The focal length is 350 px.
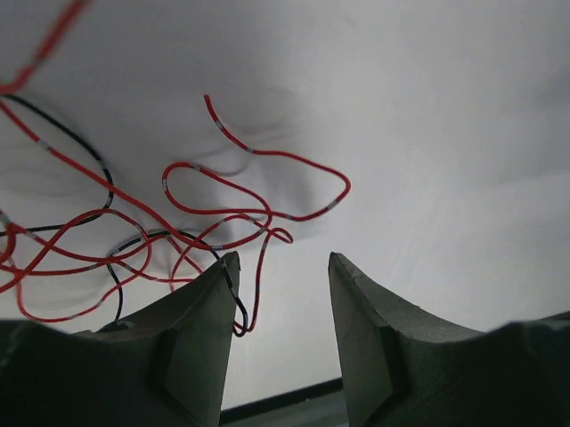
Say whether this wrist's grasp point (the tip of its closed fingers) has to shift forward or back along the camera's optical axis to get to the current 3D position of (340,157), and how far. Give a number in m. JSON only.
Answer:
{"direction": "back", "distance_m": 0.019}

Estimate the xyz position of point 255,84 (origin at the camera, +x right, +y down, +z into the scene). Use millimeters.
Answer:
(-9, -39, 101)

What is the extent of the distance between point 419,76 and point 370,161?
0.035 metres

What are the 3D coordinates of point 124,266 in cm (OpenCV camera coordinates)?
(-6.6, 1.9, 14.0)

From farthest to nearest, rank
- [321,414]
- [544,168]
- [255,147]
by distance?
[321,414] → [544,168] → [255,147]

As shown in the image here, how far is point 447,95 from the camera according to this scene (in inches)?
4.84

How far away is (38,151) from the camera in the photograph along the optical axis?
0.098 meters

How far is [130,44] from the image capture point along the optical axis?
3.35 inches

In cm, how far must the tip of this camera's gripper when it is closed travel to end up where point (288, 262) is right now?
2.1

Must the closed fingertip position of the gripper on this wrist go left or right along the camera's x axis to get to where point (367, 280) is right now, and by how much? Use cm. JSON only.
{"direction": "right", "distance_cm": 2.6}

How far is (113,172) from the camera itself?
109 mm

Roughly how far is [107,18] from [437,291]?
0.240 meters

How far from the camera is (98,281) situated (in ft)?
0.469

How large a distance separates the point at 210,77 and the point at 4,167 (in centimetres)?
6.4

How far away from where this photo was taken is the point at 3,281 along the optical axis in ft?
0.423

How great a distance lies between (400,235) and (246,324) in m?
0.101

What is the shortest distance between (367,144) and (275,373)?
8.33 inches

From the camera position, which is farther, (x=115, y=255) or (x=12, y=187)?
(x=115, y=255)

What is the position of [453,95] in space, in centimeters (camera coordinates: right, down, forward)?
(5.9, -4.4, 12.4)

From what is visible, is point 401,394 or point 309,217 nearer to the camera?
point 401,394

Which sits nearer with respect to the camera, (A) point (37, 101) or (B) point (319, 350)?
(A) point (37, 101)

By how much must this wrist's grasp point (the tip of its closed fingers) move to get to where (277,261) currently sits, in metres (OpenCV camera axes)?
(-0.003, 0.003, 0.017)

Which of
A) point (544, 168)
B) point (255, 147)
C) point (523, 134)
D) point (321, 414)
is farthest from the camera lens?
point (321, 414)

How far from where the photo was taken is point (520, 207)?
192 mm

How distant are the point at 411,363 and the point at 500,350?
1.9 cm

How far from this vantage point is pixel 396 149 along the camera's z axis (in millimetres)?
136

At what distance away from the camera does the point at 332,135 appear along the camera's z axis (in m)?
0.122
